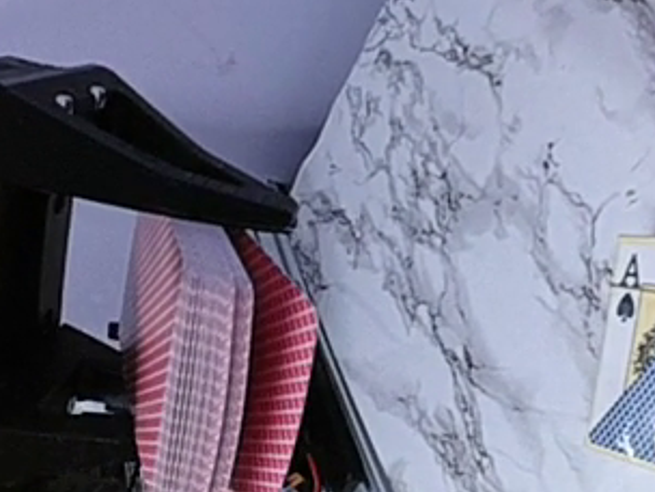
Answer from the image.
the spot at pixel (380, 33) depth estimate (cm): 55
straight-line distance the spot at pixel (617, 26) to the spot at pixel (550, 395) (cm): 18
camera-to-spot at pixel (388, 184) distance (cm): 50
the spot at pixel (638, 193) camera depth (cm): 31
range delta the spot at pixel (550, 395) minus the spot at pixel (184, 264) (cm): 19
